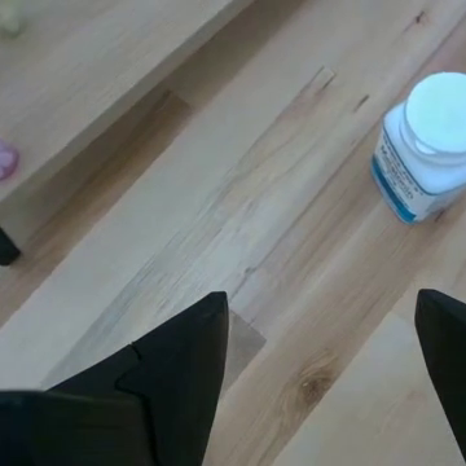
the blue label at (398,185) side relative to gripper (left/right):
right
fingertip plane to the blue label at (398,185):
12.4 centimeters
